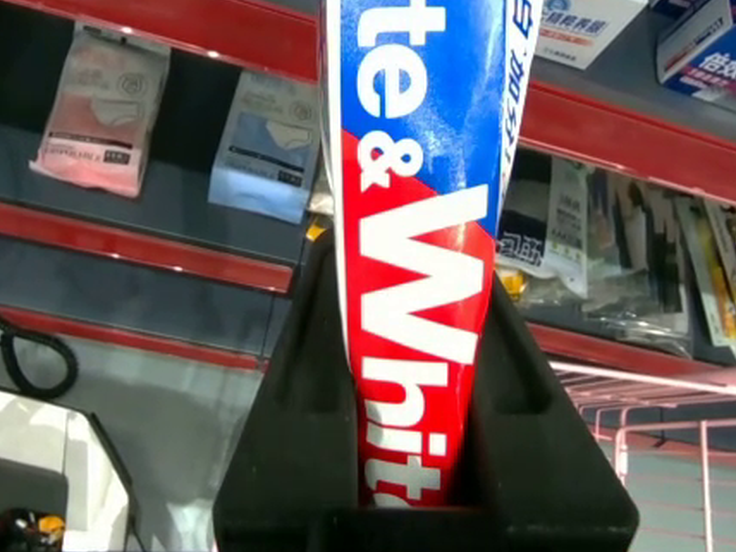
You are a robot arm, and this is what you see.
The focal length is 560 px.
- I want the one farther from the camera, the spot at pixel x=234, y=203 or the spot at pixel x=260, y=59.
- the spot at pixel x=234, y=203
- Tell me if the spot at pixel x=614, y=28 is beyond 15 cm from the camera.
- yes
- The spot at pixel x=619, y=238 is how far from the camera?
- 76.5 cm
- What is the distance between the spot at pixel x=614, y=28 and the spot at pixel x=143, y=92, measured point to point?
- 55.1 cm
